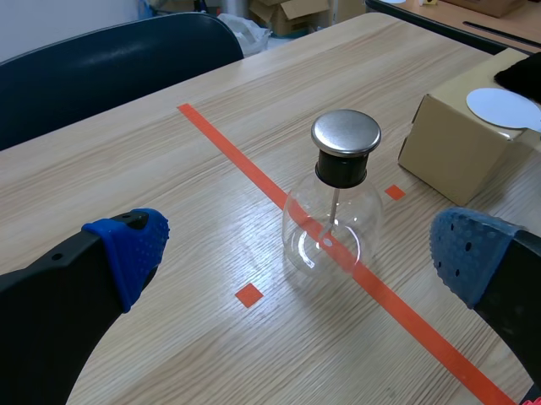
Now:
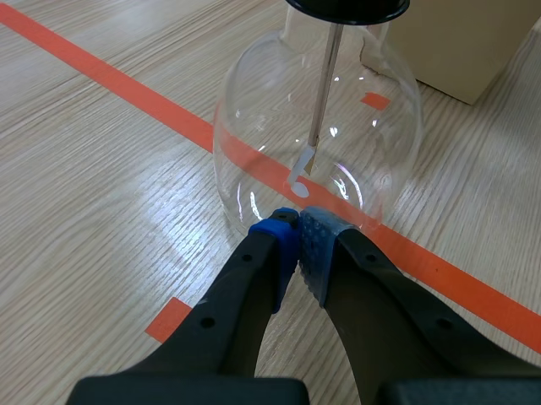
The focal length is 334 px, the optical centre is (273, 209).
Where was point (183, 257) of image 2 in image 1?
[258, 265]
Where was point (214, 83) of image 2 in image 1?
[295, 169]
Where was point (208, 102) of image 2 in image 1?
[288, 181]
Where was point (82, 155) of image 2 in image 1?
[218, 202]
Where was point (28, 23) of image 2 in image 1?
[200, 118]
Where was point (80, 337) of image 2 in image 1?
[206, 290]
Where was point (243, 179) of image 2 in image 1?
[297, 230]
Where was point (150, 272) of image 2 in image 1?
[241, 269]
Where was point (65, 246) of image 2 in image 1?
[205, 247]
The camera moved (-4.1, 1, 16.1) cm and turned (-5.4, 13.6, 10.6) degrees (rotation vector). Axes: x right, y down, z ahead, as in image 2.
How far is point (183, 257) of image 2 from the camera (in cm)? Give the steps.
Same point in image 1: (258, 265)
Lens distortion: small
Corrected for the turn = (258, 265) rotated by (5.4, -13.6, -10.6) degrees = (185, 244)
Parallax in y = 244 - 257 = -13 px
Pixels from centre = 244 - 209 = 35 px
Depth = (focal length * move down - pixels from centre * move ahead) / parallax = (334 * 1 - 35 * 16.1) / (-13) = (334 - 563.5) / (-13) = -229.5 / (-13) = 17.7 cm
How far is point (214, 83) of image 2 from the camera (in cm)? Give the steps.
Same point in image 1: (295, 169)
Lens distortion: small
Corrected for the turn = (295, 169) rotated by (5.4, -13.6, -10.6) degrees = (204, 140)
Parallax in y = 140 - 83 = 57 px
Pixels from centre = 140 - 209 = -69 px
Depth = (focal length * move down - pixels from centre * move ahead) / parallax = (334 * 1 - (-69) * 16.1) / 57 = (334 - (-1110.9)) / 57 = 1444.9 / 57 = 25.3 cm
